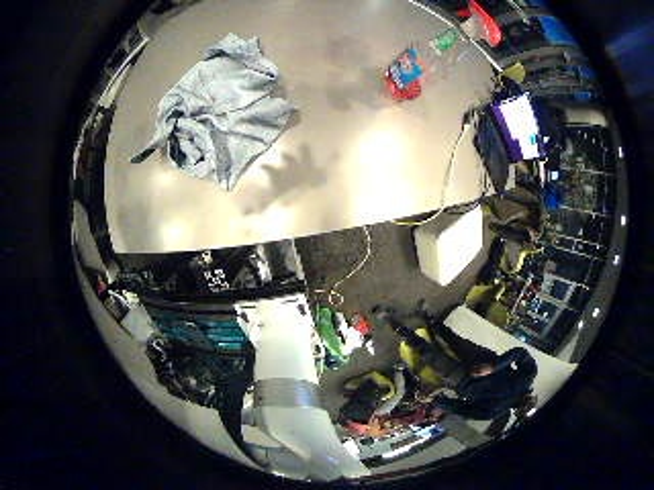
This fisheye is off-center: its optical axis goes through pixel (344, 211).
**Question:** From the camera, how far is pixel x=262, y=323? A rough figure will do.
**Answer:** 20 centimetres

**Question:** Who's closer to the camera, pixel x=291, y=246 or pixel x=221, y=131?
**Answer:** pixel x=221, y=131

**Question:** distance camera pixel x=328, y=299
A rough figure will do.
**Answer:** 105 centimetres

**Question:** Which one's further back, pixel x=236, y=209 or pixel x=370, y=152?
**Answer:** pixel x=370, y=152

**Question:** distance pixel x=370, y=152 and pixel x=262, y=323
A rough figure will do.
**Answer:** 39 centimetres

